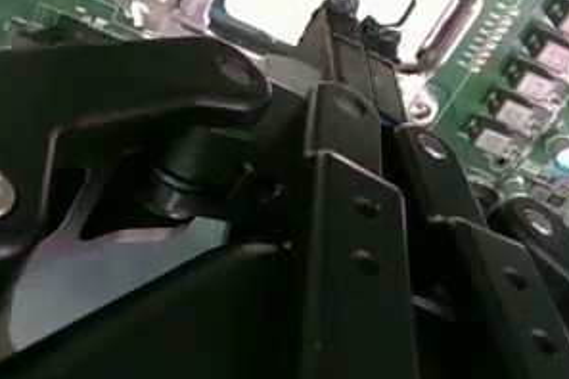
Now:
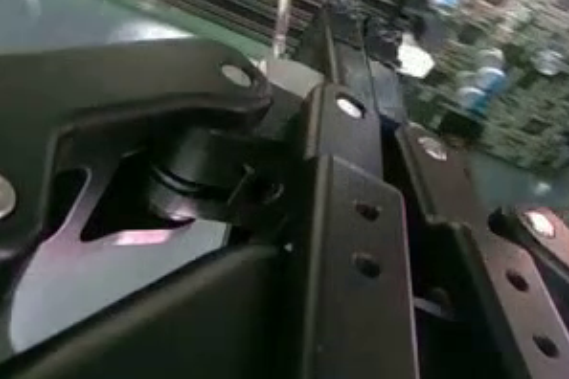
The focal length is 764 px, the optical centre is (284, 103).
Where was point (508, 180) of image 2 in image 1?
hidden
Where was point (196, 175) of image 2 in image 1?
moved
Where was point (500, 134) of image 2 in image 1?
hidden
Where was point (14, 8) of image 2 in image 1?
hidden
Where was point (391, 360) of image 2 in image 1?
on the gripper
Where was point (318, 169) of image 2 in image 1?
on the gripper
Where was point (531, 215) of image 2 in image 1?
on the gripper
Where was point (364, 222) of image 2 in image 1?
on the gripper
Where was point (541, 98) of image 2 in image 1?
out of view
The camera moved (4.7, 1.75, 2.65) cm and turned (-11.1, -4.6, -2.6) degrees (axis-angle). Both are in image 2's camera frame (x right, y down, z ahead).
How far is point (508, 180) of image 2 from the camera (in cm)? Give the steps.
In image 1: hidden, so can't triangulate
Depth ≈ 24.8 cm
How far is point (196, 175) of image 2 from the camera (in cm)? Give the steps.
In image 1: it moved, so can't triangulate
Depth ≈ 10.7 cm
